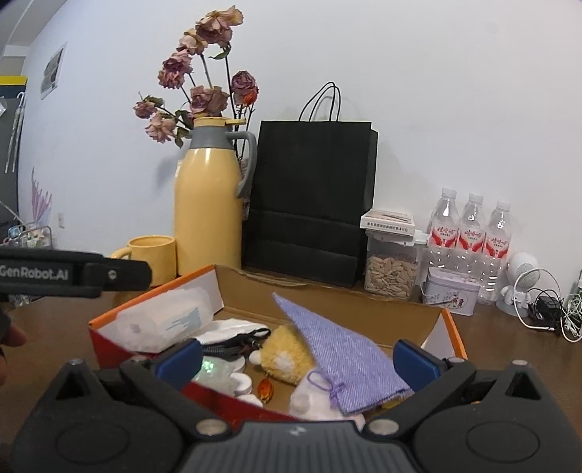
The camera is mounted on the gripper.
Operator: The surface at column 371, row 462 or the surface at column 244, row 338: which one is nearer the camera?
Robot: The surface at column 371, row 462
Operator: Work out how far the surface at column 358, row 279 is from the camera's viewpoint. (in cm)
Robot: 58.5 centimeters
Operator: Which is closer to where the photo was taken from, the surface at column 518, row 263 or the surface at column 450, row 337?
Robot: The surface at column 450, row 337
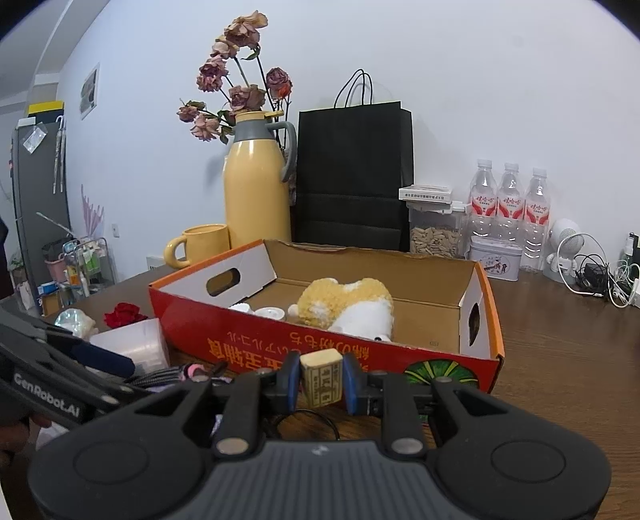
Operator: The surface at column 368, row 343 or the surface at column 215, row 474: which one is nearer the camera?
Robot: The surface at column 215, row 474
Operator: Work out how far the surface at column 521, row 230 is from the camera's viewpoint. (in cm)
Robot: 50.7 centimeters
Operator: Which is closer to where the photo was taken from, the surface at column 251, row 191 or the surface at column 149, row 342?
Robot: The surface at column 149, row 342
